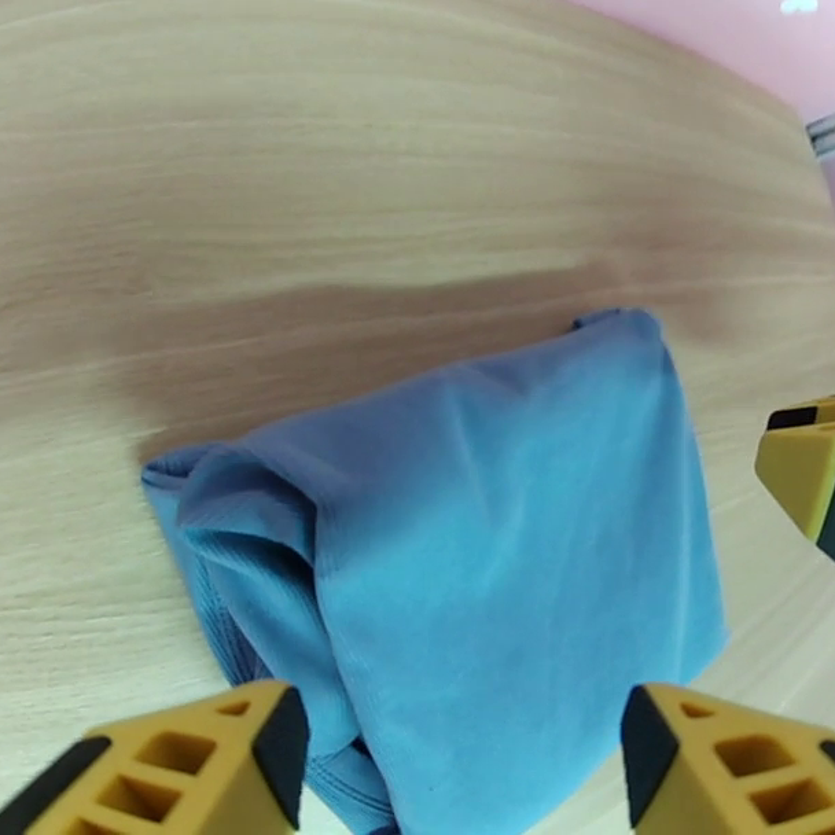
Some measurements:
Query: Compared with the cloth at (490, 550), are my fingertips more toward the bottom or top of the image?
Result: Bottom.
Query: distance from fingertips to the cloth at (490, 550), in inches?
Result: About 3.1 inches.
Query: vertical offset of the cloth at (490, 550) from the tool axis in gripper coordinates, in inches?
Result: Down by 0.9 inches.
